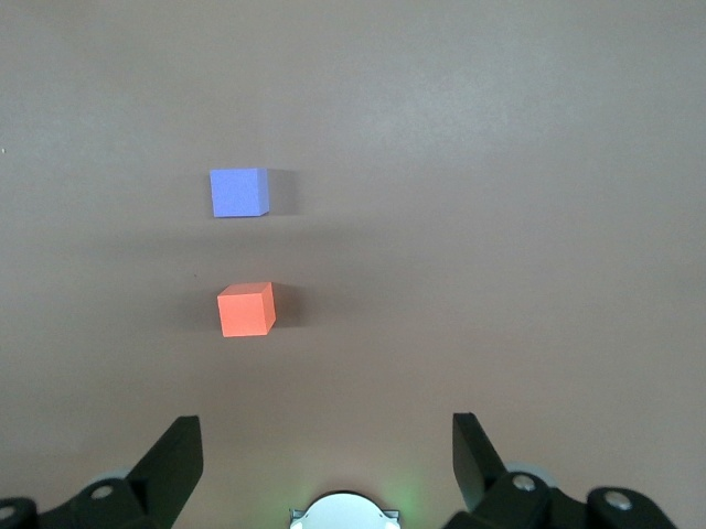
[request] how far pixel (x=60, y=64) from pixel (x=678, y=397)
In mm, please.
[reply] About 1024 mm
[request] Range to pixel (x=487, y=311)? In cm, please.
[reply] About 63.6 cm
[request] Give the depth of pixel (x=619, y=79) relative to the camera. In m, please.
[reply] About 0.554 m
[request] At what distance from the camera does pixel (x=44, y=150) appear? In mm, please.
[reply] About 598 mm
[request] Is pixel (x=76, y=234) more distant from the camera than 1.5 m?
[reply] Nope
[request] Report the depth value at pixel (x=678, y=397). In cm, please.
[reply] About 65.8 cm
